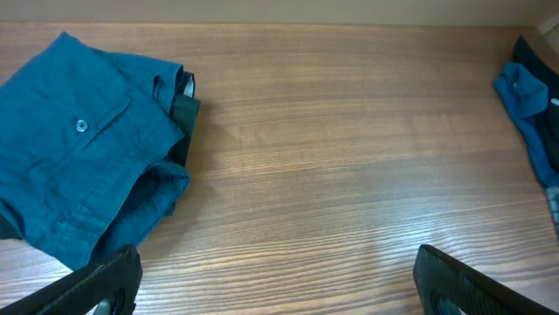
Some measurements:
Moving straight along its axis, the tool tip reaches the level of the fabric @ (x=93, y=182) after 22 cm.
Measured against the claw, the fabric @ (x=93, y=182) lies left.
